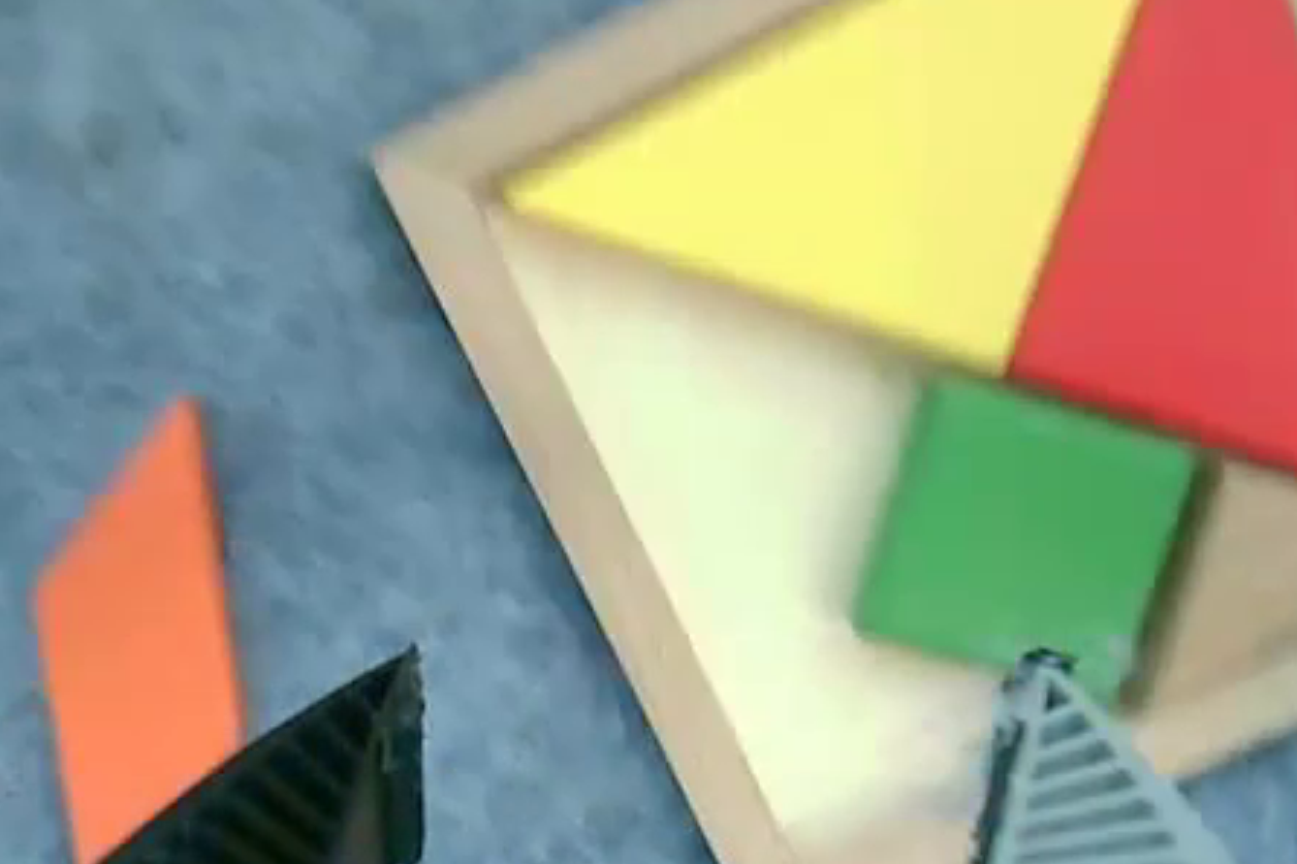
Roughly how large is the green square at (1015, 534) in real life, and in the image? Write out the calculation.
Physical span ~ 3.7 cm
Edges: (890, 496), (1157, 579)
Span in the image = sqrt((1157 - 890)**2 + (579 - 496)**2) = 280 px
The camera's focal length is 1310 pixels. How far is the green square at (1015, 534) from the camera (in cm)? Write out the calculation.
Distance from the camera = focal length * physical span / span in the image = 1310 * 3.7 / 280 = 17.3 cm
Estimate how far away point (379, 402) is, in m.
0.188
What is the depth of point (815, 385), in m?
0.182
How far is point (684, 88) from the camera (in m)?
0.175
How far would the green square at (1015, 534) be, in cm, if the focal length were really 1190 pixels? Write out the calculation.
Distance from the camera = focal length * physical span / span in the image = 1190 * 3.7 / 280 = 15.7 cm
